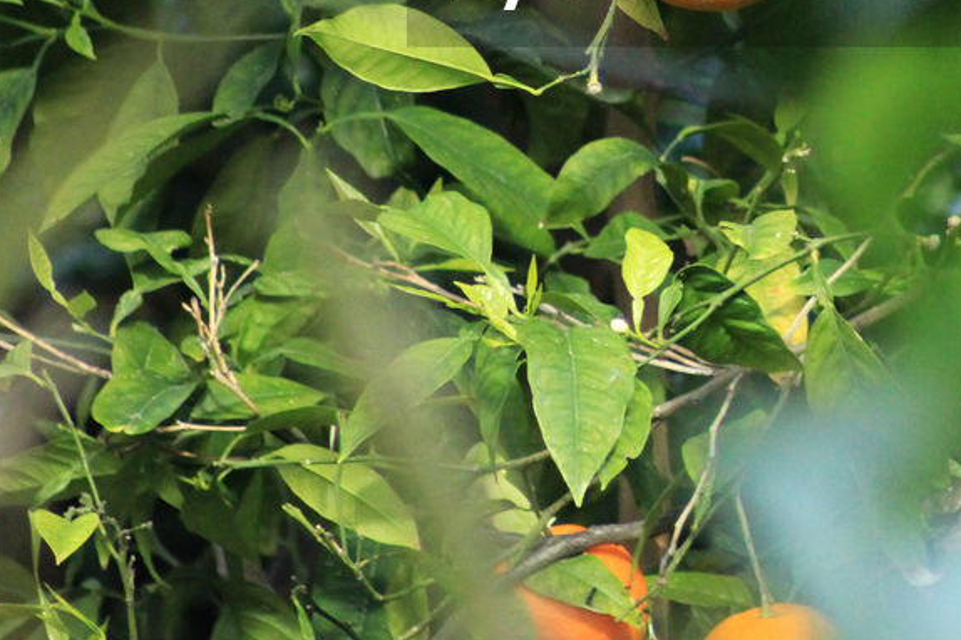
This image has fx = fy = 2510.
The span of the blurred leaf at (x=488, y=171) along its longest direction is 3 inches.
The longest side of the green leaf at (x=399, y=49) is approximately 3 inches.
